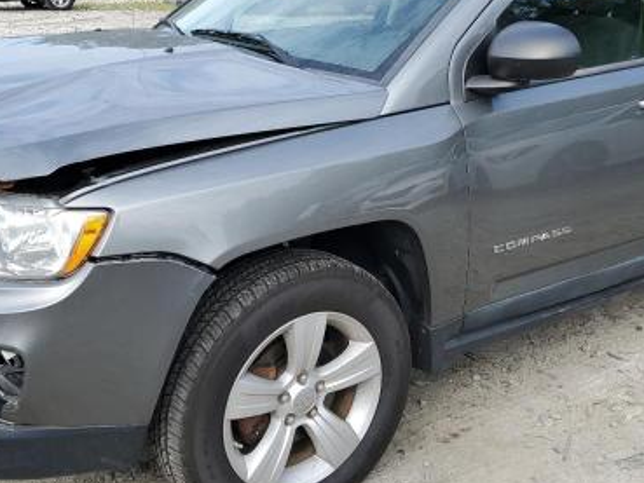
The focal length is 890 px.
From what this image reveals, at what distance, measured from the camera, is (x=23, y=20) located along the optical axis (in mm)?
18610

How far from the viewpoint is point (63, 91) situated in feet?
8.23

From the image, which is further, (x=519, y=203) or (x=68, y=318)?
(x=519, y=203)

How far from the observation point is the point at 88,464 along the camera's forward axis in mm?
2318

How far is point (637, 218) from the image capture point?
329cm

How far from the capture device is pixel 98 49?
304cm

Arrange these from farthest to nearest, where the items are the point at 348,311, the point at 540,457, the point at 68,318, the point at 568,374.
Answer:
the point at 568,374
the point at 540,457
the point at 348,311
the point at 68,318

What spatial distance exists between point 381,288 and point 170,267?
69 cm

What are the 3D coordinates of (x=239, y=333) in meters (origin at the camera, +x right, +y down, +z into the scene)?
(-0.21, 0.24, 2.35)

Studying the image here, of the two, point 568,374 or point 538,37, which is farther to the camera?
point 568,374

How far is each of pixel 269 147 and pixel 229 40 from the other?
945mm

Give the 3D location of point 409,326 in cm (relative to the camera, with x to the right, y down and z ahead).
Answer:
(28, 28, 289)

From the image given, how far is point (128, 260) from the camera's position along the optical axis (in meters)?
2.17

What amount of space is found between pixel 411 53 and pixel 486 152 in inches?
15.2

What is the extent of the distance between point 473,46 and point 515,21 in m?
0.25

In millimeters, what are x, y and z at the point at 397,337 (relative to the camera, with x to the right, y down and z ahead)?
(228, 290, 2700)

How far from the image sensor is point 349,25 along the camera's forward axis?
117 inches

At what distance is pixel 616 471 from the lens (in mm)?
2962

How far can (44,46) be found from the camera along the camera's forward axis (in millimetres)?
3144

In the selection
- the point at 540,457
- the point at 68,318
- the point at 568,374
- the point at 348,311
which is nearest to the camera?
the point at 68,318

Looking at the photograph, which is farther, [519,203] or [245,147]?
[519,203]

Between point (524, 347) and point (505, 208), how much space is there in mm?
1176

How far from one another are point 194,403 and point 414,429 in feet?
3.61
